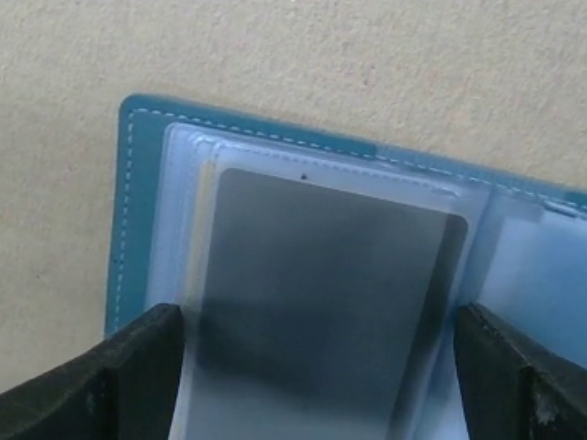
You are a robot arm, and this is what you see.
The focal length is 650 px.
### Is the point at [516, 35] nearer to the point the photo was taken from than the point at [201, 427]? Return a boolean.
True

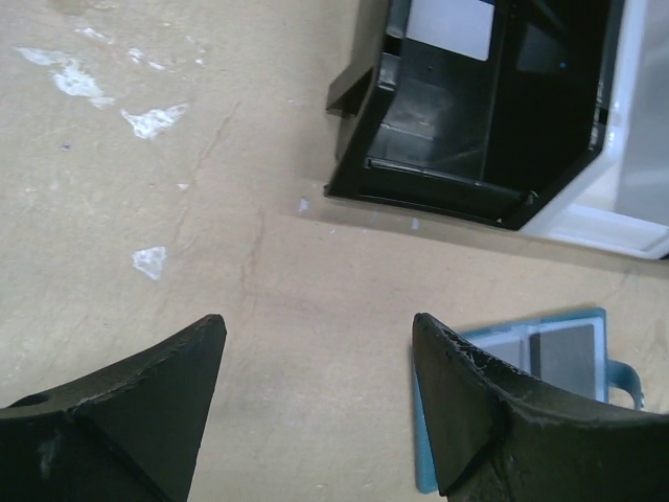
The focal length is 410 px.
### Is the point at [459, 385] nearer to the point the photo was taken from than the point at [574, 131]? Return a boolean.
True

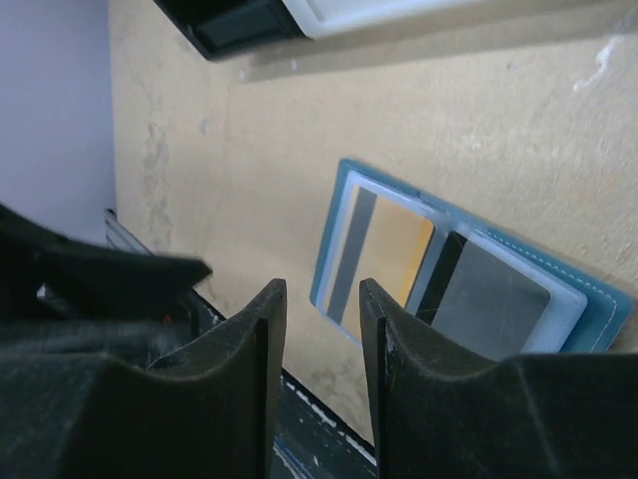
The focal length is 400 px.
### Is the point at [280, 146] nearer to the point the photo was taken from than the point at [602, 290]? Return a boolean.
False

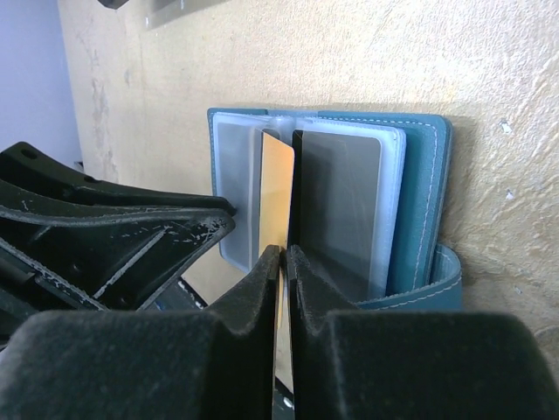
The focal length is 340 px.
### Is the point at [275, 271] nearer to the point the photo was taken from than the point at [134, 101]? Return a boolean.
True

